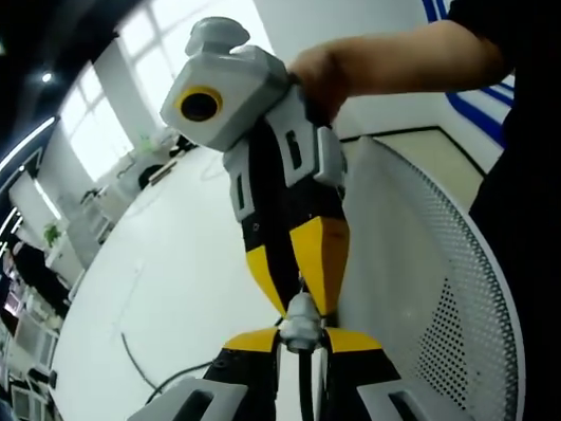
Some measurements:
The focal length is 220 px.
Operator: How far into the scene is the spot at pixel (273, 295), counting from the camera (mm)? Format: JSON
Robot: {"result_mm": 123}
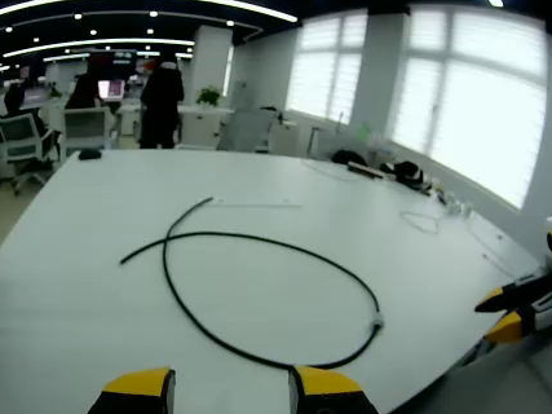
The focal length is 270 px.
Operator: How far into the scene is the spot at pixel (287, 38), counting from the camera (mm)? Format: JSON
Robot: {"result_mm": 4514}
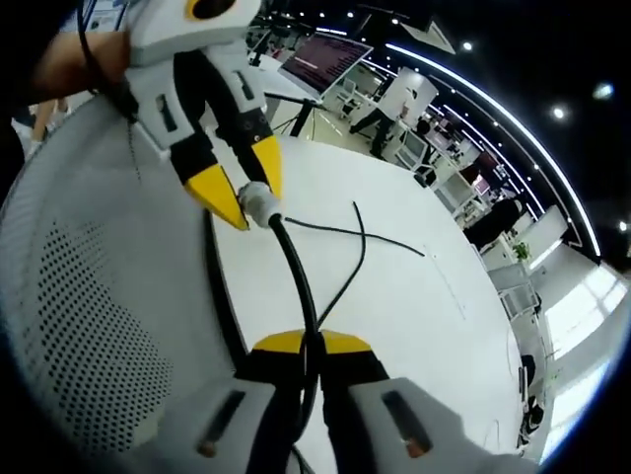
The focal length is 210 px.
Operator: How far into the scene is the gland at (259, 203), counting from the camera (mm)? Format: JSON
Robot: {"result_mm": 119}
